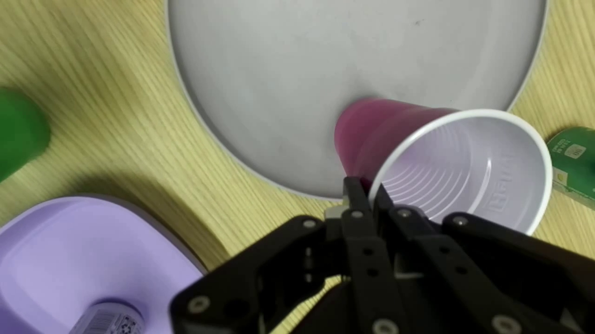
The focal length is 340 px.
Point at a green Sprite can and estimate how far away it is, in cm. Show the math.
Location: (571, 146)
Edges: (571, 128), (571, 197)
Size in pixels = 197 - 128 = 69 px
Real size ≈ 5.7 cm
Depth = focal length · real size / size in pixels = 340 · 5.7 / 69 = 28.1 cm
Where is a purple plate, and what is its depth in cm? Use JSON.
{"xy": [89, 253], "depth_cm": 28.7}
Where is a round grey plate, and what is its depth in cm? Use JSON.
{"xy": [281, 59], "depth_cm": 24.9}
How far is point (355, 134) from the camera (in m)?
0.207
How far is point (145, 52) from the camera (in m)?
0.243
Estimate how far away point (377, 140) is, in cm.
16.4
